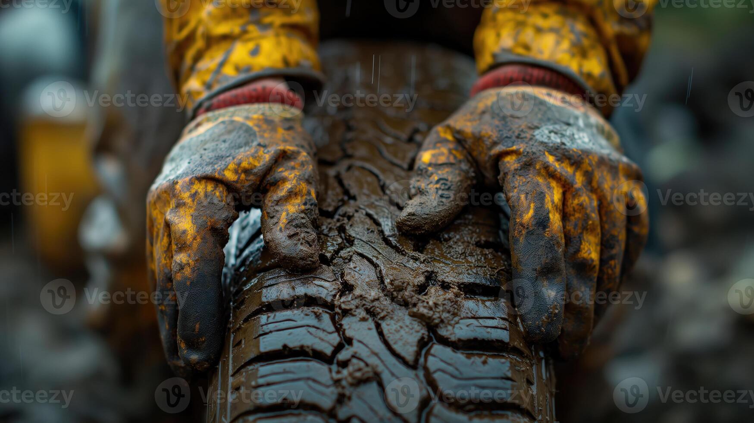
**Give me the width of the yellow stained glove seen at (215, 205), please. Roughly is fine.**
13 cm.

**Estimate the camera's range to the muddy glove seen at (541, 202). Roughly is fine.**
65 cm.

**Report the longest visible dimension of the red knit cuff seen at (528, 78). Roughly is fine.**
9 cm.

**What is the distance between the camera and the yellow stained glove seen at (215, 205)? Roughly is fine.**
65 cm.

